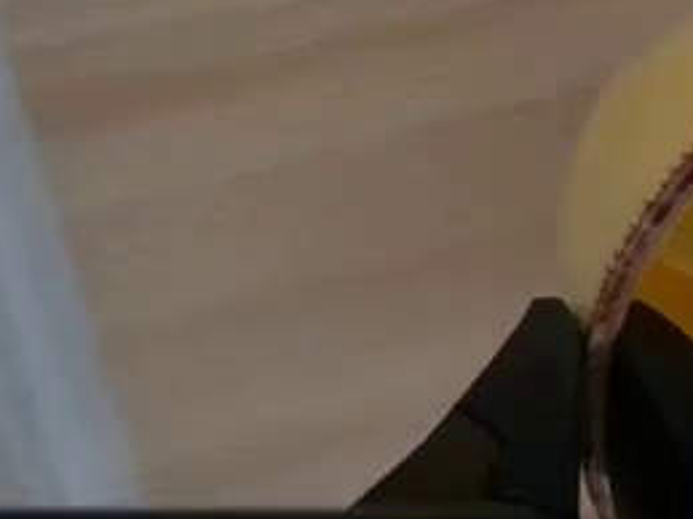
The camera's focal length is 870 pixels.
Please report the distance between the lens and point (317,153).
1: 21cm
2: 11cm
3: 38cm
1
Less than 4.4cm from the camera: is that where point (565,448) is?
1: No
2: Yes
1
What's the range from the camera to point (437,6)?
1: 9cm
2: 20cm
2
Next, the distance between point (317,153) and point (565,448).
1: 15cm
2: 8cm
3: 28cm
1
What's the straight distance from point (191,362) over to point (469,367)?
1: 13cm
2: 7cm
2
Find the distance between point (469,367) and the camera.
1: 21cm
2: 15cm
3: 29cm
1
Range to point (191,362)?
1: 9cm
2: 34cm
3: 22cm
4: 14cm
3
